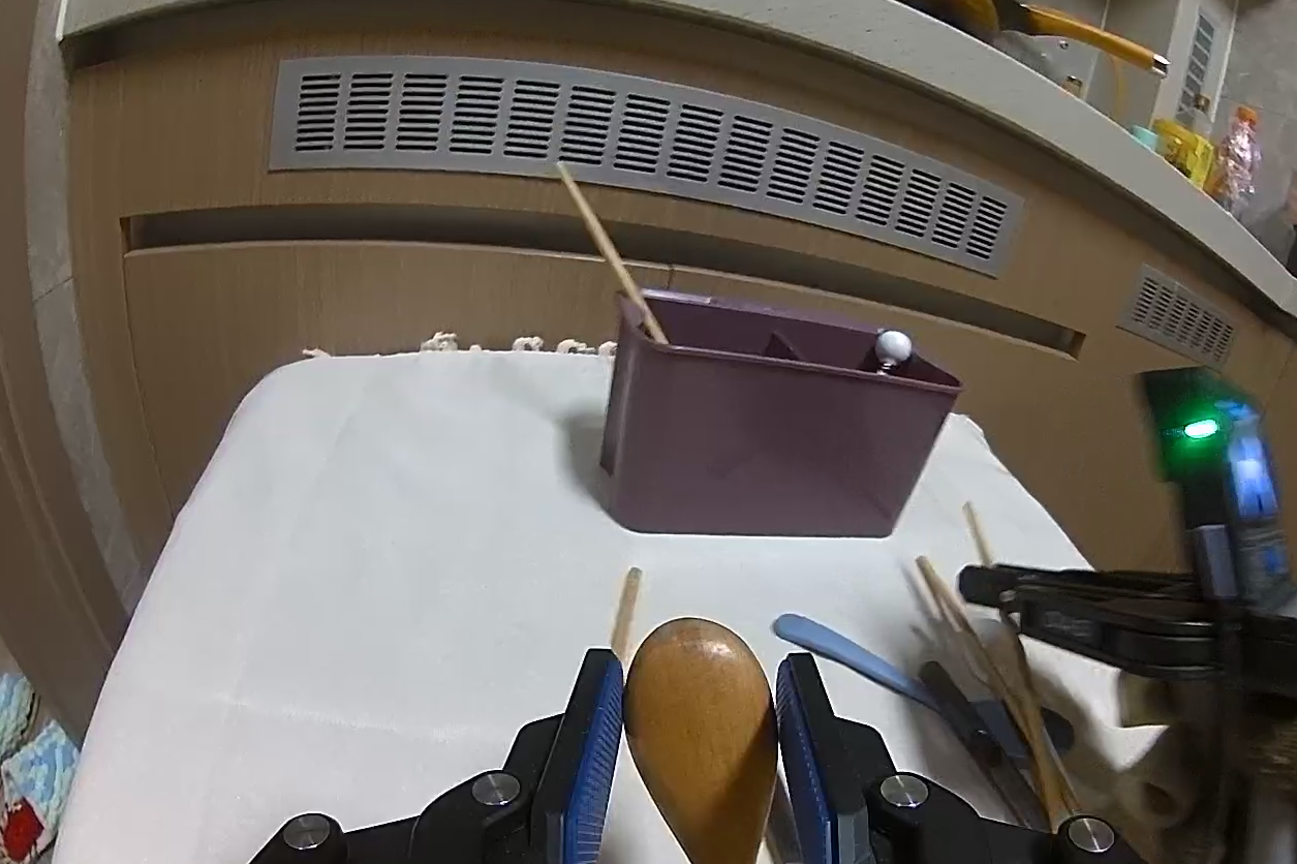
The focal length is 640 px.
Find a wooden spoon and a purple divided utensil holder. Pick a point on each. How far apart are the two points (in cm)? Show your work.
Wooden spoon: pixel (696, 693), depth ≈ 11.4 cm
Purple divided utensil holder: pixel (765, 423), depth ≈ 31.0 cm
Offset in the image plane ≈ 8.1 cm
Depth offset = 31.0 - 11.4 = 19.6 cm
Straight-line distance = √(offset in the image plane² + depth offset²) = √(8.1² + 19.6²) = 21.2 cm
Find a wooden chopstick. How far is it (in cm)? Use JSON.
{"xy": [598, 232], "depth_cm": 31.6}
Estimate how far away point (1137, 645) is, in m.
0.161
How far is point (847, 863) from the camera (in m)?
0.068
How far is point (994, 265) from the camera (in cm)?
49.6
